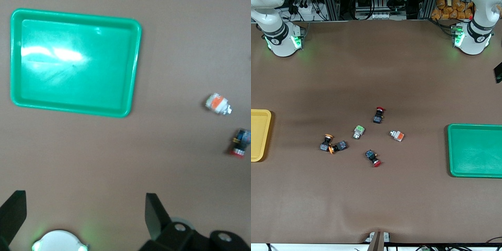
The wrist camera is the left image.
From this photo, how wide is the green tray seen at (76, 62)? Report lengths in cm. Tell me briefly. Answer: roughly 33.9 cm
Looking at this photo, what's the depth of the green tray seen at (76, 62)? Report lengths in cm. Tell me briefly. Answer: Close to 55.7 cm.
